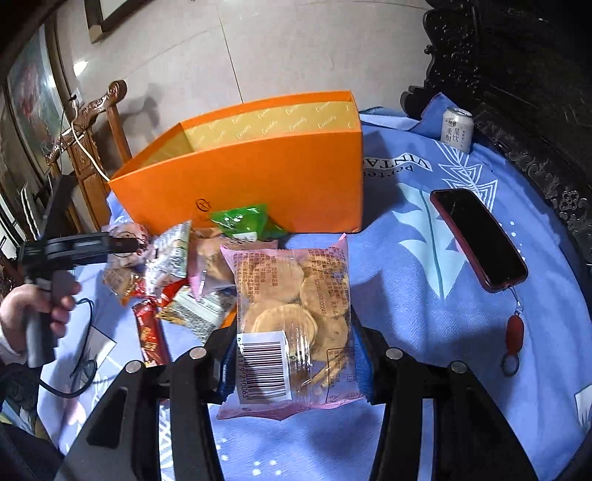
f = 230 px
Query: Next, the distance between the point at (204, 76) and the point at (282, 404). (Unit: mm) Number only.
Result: 668
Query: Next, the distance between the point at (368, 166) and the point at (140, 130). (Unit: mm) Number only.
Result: 723
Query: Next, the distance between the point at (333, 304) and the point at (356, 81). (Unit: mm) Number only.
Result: 531
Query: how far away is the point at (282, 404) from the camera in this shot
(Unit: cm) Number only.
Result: 8.6
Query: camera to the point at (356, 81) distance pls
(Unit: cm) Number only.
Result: 41.0
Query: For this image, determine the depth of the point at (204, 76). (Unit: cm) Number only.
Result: 42.4
